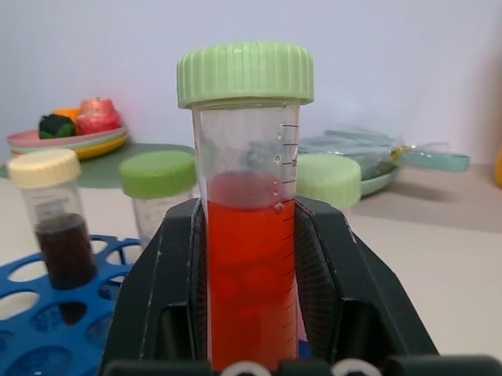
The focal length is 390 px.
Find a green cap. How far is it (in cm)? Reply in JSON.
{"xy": [247, 80], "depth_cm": 7.7}
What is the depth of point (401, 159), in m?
0.395
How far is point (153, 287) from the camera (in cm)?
6.6
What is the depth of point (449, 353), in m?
0.202
